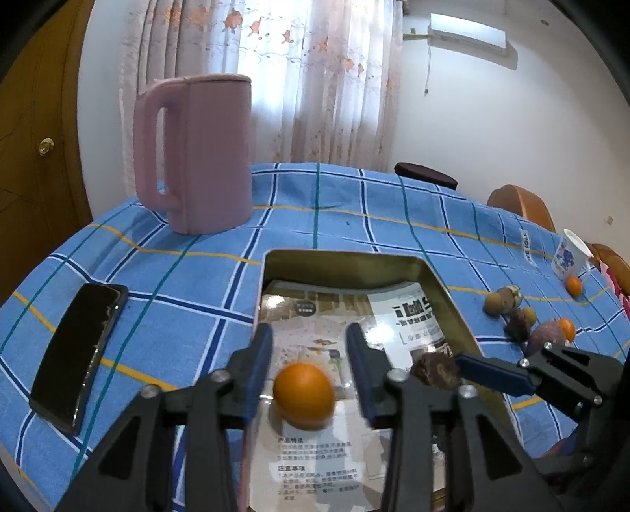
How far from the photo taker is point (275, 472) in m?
0.10

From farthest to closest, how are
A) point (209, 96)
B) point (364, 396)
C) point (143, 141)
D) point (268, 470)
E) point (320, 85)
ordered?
point (320, 85) > point (209, 96) > point (143, 141) > point (268, 470) > point (364, 396)

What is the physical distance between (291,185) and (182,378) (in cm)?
34.8

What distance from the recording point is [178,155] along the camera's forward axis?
0.792 ft

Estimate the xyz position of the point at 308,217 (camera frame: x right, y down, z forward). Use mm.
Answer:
(1, -78, 360)

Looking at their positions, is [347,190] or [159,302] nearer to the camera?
[159,302]

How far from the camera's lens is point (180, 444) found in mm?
103

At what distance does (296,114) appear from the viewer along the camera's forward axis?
3.813 ft

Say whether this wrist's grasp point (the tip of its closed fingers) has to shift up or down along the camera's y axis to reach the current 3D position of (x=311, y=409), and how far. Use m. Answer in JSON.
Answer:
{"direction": "down", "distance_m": 0.032}

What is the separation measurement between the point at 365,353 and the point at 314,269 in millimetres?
133

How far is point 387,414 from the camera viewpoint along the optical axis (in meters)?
0.06

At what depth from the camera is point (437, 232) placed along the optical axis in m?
0.37

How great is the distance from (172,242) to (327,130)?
53.56 inches

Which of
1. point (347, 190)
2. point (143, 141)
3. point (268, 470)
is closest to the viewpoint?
point (268, 470)

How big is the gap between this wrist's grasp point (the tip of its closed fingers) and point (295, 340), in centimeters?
5.7

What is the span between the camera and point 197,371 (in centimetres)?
14.7

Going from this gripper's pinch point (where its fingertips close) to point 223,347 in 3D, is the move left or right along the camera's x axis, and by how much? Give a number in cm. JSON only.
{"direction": "left", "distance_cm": 6.4}

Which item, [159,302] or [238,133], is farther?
[238,133]

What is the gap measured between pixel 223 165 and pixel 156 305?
0.19 metres

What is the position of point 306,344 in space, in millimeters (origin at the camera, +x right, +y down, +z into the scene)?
(-1, 58, 180)

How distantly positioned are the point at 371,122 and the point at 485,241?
1.88 m

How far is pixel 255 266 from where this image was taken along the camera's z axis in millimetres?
253

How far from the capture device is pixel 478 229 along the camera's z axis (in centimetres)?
37.6

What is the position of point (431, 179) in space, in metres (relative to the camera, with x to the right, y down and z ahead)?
(1.051, -0.762, 1.757)

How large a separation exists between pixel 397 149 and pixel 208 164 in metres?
2.53

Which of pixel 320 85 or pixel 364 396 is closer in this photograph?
pixel 364 396

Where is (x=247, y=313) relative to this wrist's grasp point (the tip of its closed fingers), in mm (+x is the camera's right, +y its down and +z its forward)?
(-52, 3, 69)
